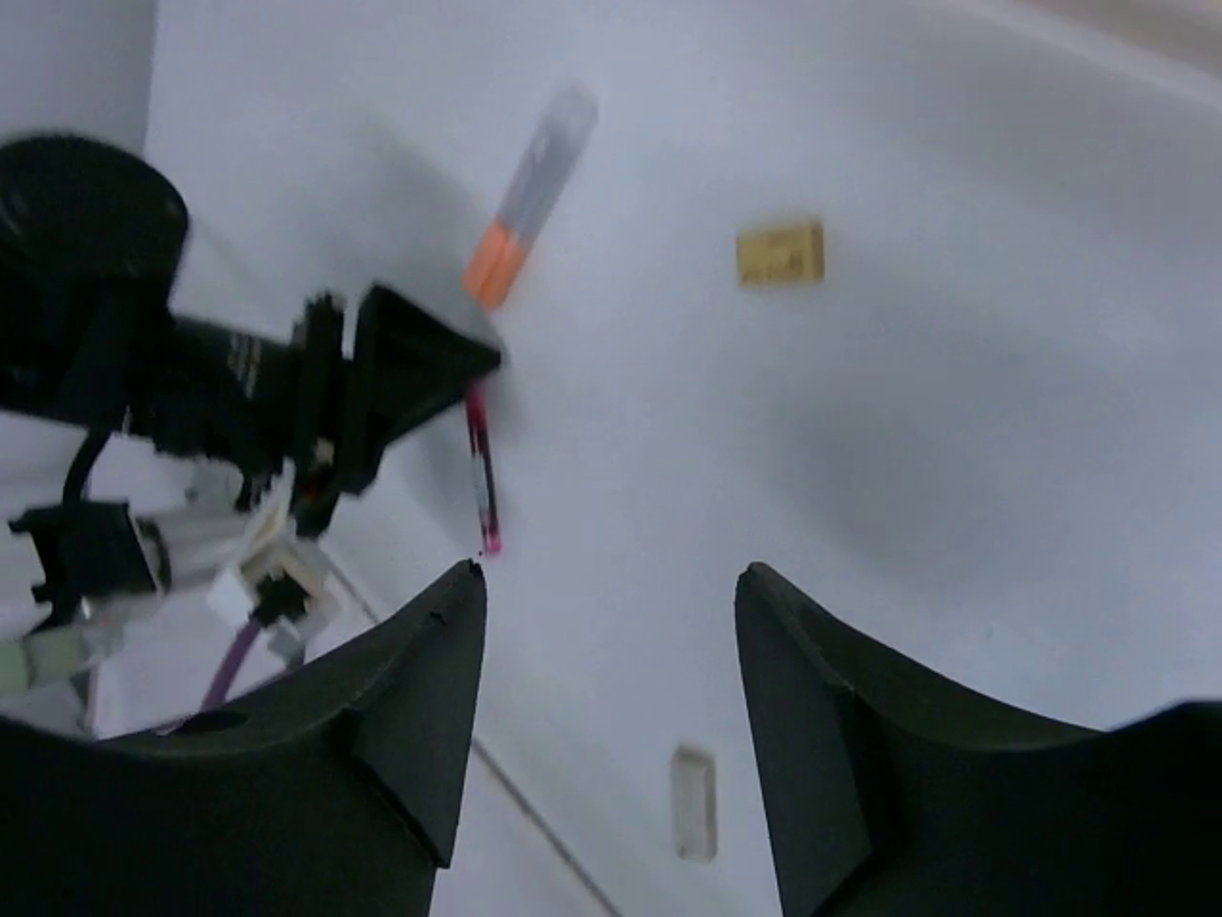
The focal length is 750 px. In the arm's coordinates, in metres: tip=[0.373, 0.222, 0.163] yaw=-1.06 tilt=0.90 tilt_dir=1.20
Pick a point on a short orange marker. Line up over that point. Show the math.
Short orange marker: pixel (526, 190)
Spot straight below the gripper: (906, 448)
Error right in the image ≈ -0.192 m
Error up in the image ≈ 0.111 m
Image right, in the arm's axes = (cos(yaw), sin(yaw)) = (cos(-1.06), sin(-1.06)) = (0.489, -0.872)
Image up, in the arm's axes = (-sin(yaw), cos(yaw)) = (0.872, 0.489)
Move = error right * image right + error up * image up = -0.192 * (0.489, -0.872) + 0.111 * (0.872, 0.489) = (0.003, 0.222) m
Target = tip + move = (0.373, 0.222) + (0.003, 0.222) = (0.376, 0.444) m
Distance to move = sqrt(0.003^2 + 0.222^2) = 0.222 m
Lined up before the move (within 0.02 m)? 0.222 >= 0.02, so no
